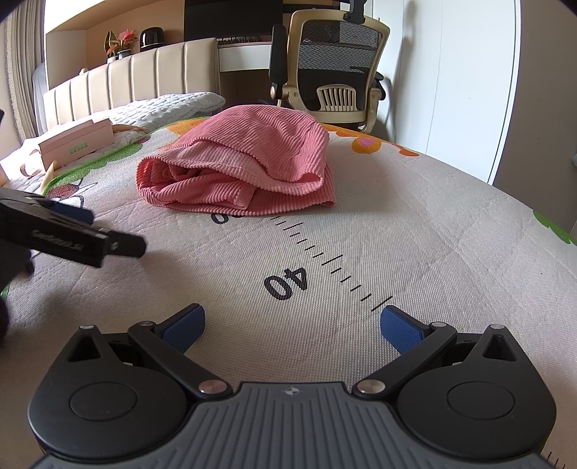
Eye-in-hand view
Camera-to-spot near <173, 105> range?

Roughly 891 mm.

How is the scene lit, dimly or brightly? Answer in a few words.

Brightly, with soft light

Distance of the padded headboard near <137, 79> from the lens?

It's about 1184 mm away.

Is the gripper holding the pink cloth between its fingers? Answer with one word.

No

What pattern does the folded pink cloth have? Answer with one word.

Stripes

